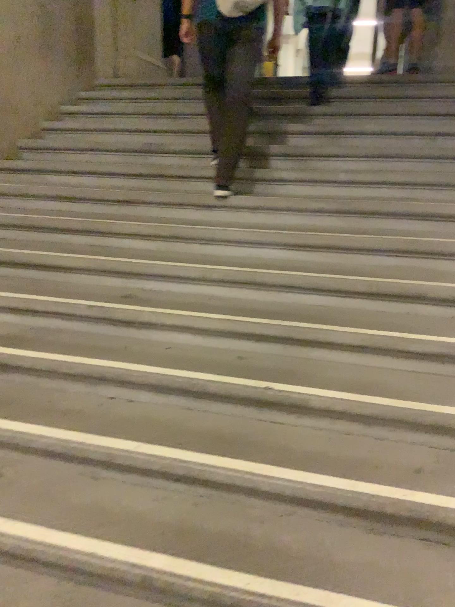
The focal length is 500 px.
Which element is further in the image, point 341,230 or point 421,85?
point 421,85

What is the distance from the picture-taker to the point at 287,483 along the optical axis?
1.66 meters

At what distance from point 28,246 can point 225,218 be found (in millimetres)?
1215

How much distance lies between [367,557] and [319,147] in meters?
2.81

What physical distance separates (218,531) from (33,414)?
89cm

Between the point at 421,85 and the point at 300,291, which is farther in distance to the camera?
the point at 421,85

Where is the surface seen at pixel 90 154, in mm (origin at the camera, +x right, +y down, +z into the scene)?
(-1070, -1118, 3939)

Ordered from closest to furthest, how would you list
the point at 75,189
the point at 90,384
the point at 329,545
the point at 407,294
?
1. the point at 329,545
2. the point at 90,384
3. the point at 407,294
4. the point at 75,189

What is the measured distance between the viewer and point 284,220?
2887 mm

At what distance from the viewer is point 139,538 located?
1.58 m

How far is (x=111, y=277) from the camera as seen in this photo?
2.76m

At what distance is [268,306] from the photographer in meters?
2.41

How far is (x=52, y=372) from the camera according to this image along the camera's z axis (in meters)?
2.24

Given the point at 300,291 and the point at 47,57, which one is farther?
the point at 47,57

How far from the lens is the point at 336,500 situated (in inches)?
63.6

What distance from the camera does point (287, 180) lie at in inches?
130

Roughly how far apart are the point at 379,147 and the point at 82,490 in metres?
2.89

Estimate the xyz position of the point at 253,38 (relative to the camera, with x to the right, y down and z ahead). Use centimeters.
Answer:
(16, -150, 291)

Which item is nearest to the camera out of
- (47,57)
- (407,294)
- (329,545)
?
(329,545)

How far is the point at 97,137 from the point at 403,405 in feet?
11.0

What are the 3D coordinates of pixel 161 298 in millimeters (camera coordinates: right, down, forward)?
(-332, 10, 2551)

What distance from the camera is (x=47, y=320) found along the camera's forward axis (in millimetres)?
2514

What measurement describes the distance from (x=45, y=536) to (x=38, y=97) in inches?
144
